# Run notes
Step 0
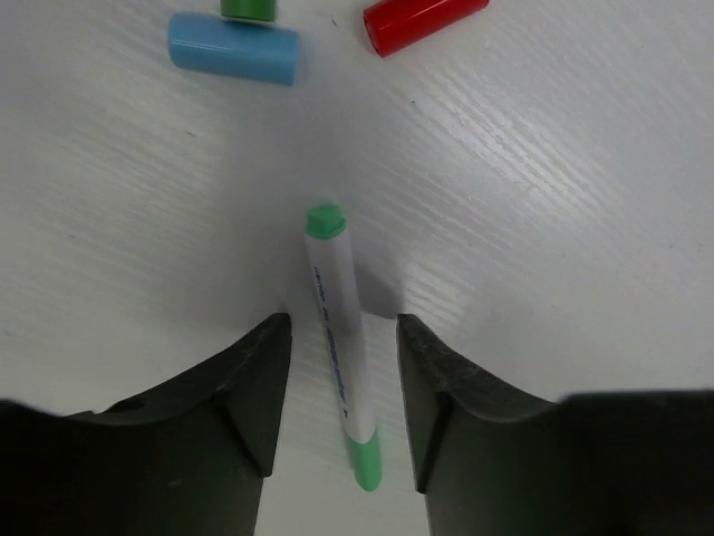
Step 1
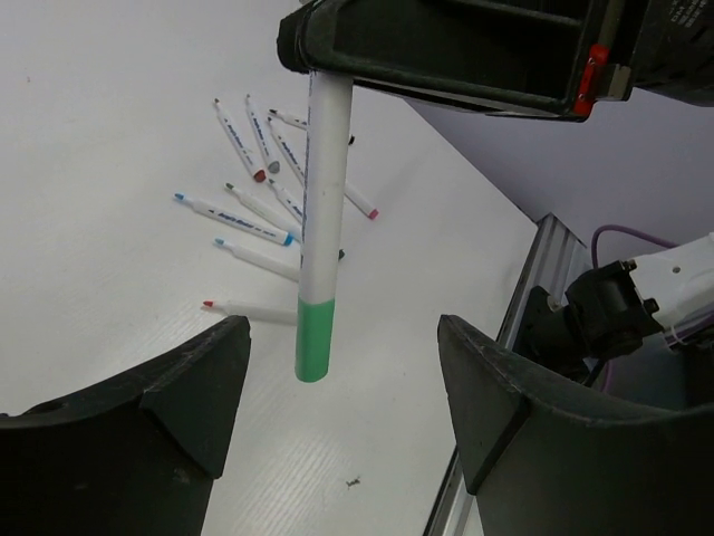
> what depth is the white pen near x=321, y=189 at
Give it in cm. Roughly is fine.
13 cm
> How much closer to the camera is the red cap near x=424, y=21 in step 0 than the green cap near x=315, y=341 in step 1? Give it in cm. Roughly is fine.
4 cm
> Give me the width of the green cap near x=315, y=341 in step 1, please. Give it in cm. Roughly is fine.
1 cm
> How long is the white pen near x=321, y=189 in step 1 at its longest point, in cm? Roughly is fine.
10 cm
